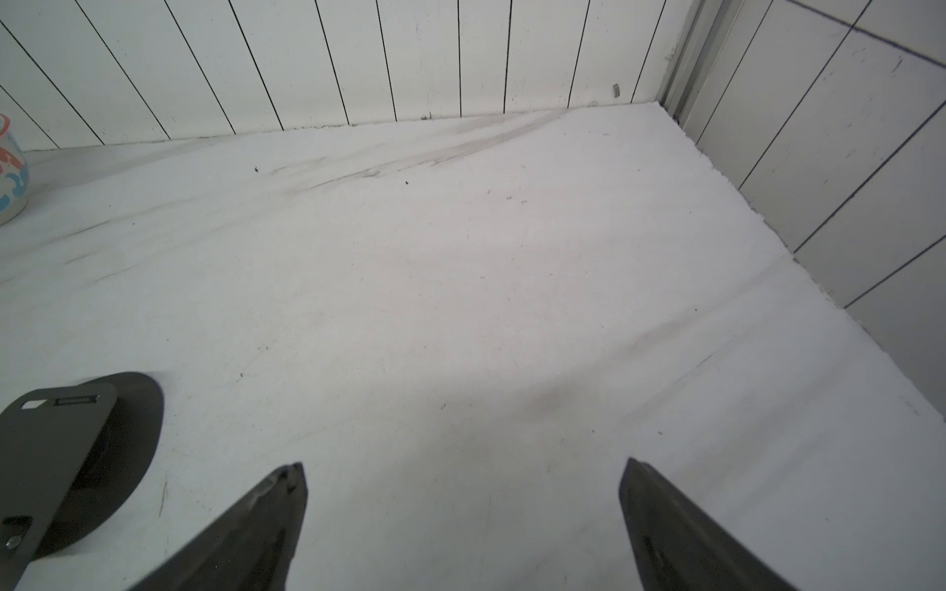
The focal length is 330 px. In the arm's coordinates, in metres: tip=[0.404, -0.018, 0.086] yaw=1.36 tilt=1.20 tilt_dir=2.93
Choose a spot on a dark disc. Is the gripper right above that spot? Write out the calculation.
Dark disc: pixel (116, 464)
Going straight down, the gripper lands at: (463, 529)
Gap right in the picture ≈ -0.172 m
Gap up in the picture ≈ 0.025 m
Picture right, in the arm's axes = (cos(yaw), sin(yaw)) = (cos(1.36), sin(1.36)) = (0.209, 0.978)
Picture up, in the arm's axes = (-sin(yaw), cos(yaw)) = (-0.978, 0.209)
Move = gap right × picture right + gap up × picture up = -0.172 × (0.209, 0.978) + 0.025 × (-0.978, 0.209) = (-0.060, -0.163) m
Goal = tip + move = (0.404, -0.018) + (-0.060, -0.163) = (0.344, -0.181) m
Distance to move = √((-0.060)² + (-0.163)²) = 0.174 m
Lined up (within 0.02 m)? 0.174 ≥ 0.02, so no
